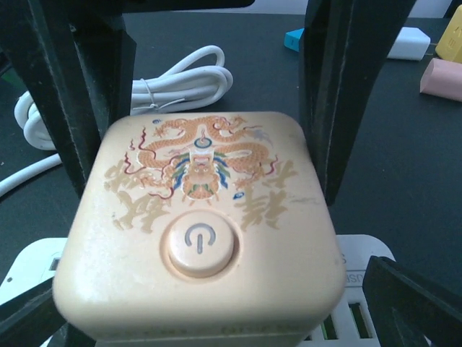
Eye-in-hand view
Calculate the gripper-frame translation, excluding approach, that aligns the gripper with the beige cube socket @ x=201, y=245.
0.7 centimeters to the left, then 3.6 centimeters up
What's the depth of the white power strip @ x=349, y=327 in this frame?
10.1 centimeters
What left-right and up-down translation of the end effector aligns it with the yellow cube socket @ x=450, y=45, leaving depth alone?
26.6 centimeters to the right, then 6.4 centimeters up
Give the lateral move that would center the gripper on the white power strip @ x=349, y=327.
4.1 centimeters to the right
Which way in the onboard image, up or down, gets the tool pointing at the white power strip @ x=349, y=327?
down
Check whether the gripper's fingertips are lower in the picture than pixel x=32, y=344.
no
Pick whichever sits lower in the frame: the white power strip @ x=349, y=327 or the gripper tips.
the white power strip @ x=349, y=327
